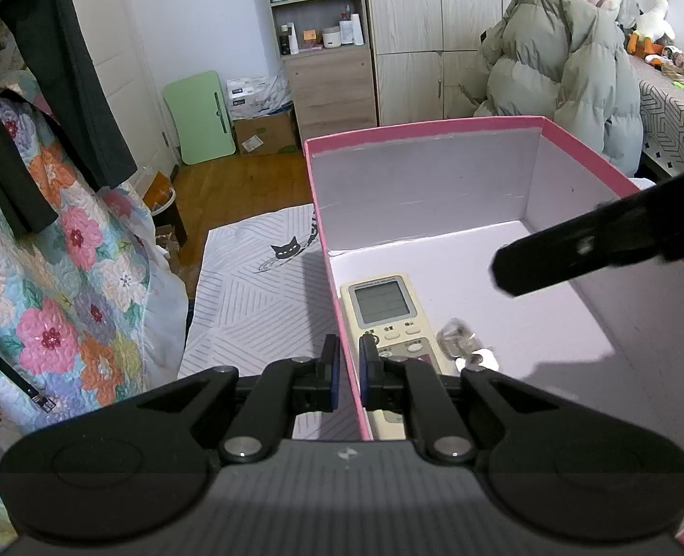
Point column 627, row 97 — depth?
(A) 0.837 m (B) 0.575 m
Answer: B
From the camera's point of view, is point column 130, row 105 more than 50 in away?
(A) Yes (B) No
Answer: A
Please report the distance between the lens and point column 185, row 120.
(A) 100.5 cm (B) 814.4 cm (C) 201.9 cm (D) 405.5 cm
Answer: C
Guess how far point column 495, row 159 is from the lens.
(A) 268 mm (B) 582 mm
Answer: A
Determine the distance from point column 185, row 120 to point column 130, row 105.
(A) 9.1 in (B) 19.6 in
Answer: B
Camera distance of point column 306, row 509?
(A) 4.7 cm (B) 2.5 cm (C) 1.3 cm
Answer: A
